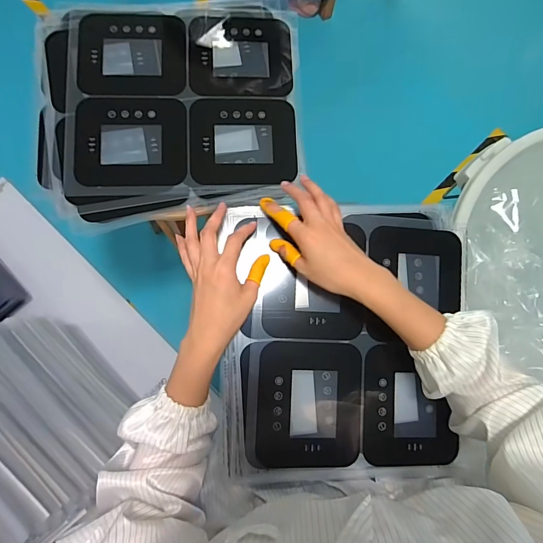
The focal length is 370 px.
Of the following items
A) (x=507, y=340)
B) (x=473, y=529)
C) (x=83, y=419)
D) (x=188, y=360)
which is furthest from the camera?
(x=83, y=419)

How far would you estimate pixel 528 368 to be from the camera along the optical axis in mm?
624

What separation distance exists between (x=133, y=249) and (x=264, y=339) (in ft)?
2.56

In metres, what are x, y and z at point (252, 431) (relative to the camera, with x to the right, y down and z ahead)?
(-0.021, 0.189, 0.428)

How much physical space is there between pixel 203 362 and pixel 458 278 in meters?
0.34

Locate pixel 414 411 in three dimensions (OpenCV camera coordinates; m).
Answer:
(0.181, 0.177, 0.448)

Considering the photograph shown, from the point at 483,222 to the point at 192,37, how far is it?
665mm

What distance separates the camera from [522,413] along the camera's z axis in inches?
13.27

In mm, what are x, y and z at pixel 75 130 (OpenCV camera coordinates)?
(-264, -190, 523)

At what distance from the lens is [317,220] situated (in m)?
0.42

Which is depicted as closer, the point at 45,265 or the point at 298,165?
the point at 298,165

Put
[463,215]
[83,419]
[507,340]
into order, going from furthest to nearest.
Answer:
[83,419]
[507,340]
[463,215]

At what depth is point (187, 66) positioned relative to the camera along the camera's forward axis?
0.54 meters

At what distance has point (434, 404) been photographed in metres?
0.45

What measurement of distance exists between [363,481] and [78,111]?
609mm

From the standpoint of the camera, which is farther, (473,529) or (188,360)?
(188,360)

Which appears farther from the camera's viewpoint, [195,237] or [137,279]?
[137,279]

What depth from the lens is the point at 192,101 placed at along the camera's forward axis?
0.53 m

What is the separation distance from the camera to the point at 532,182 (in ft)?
2.75

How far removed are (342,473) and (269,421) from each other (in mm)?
116

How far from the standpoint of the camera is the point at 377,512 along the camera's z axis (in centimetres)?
30.4

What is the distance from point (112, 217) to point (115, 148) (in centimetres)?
9.2

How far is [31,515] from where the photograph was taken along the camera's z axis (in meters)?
0.48
